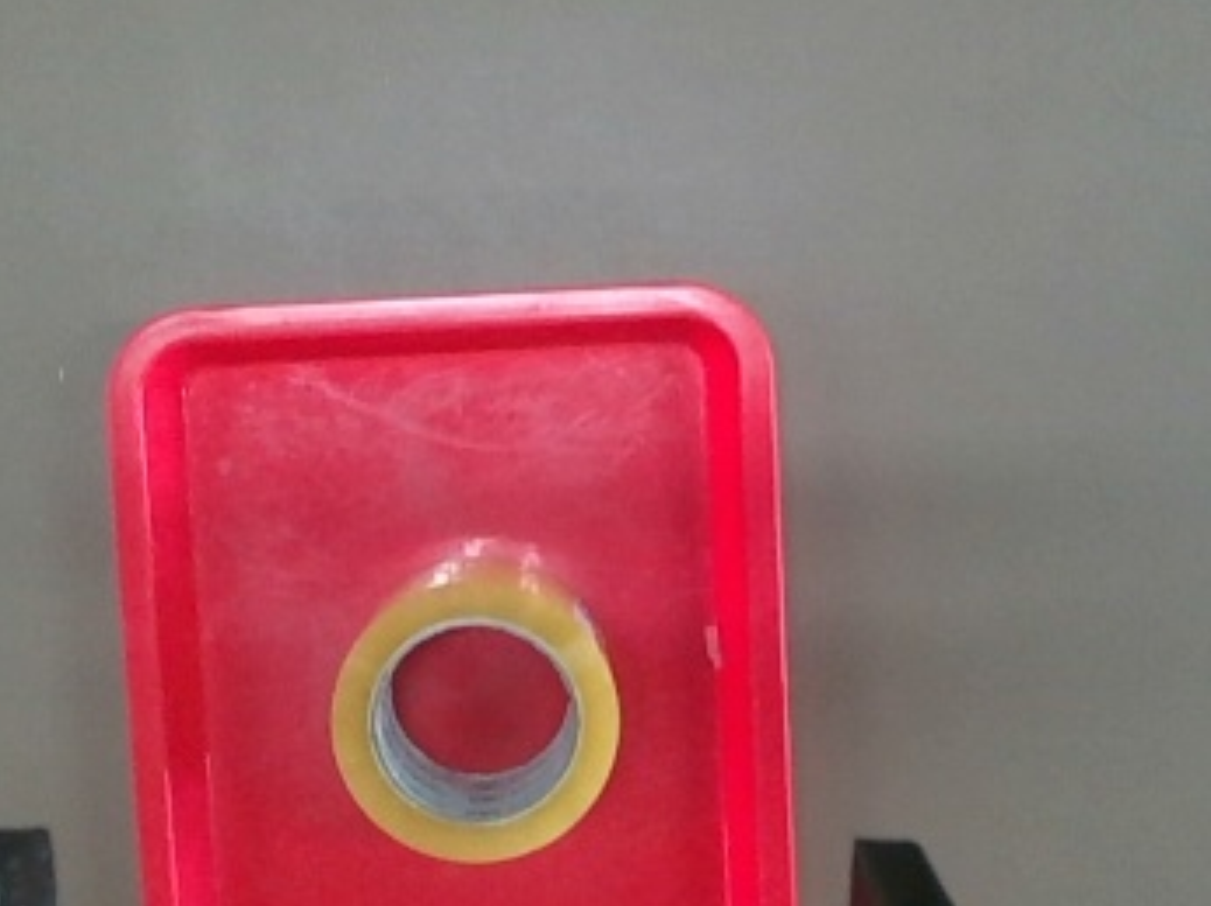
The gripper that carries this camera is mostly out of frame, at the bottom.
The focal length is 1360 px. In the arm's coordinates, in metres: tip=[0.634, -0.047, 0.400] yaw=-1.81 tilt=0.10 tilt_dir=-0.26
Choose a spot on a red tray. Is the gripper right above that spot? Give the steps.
Red tray: at (309, 453)
Going straight down, the gripper lands at: (519, 505)
Offset right in the picture ≈ -0.088 m
Offset up in the picture ≈ 0.024 m
Picture right, in the arm's axes = (cos(yaw), sin(yaw)) = (cos(-1.81), sin(-1.81)) = (-0.237, -0.972)
Picture up, in the arm's axes = (-sin(yaw), cos(yaw)) = (0.972, -0.237)
Move = offset right × picture right + offset up × picture up = -0.088 × (-0.237, -0.972) + 0.024 × (0.972, -0.237) = (0.044, 0.080) m
Target = tip + move = (0.634, -0.047) + (0.044, 0.080) = (0.678, 0.033) m
Length of the move = √(0.044² + 0.080²) = 0.091 m
Lined up (within 0.02 m)? 0.091 ≥ 0.02, so no
